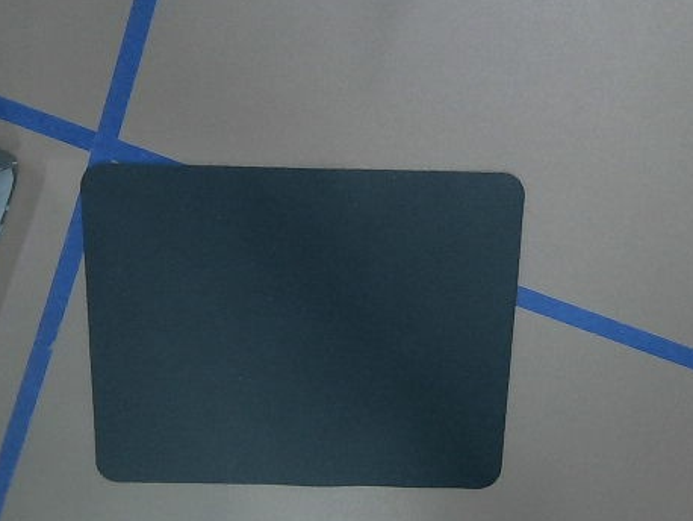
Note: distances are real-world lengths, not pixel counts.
[request] how far is it point (257, 396) to point (385, 259)
[reply] Approx. 9.5 centimeters.
[request] how far is it point (397, 108) to point (537, 15)
[reply] Approx. 7.4 centimeters.
[request] how far is it point (37, 229) to point (357, 323)
[reply] Approx. 16.1 centimeters.
